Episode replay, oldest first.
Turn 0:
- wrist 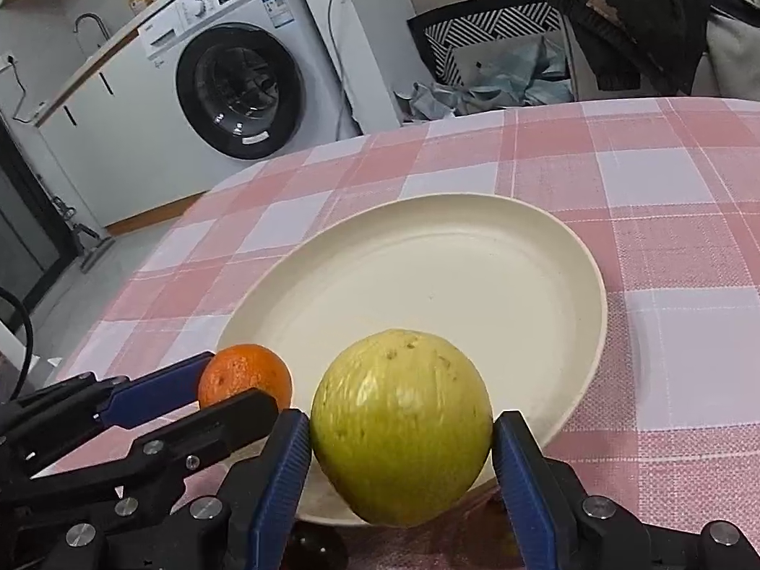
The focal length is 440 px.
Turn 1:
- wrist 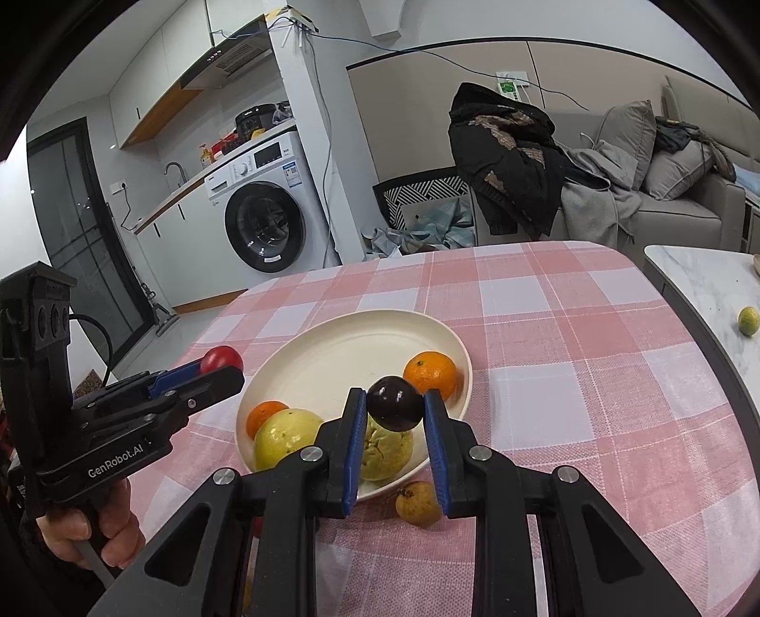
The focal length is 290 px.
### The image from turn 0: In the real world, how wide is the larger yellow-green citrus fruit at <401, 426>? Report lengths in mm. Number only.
48

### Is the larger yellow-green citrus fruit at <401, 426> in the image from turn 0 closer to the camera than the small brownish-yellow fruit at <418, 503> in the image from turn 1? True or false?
True

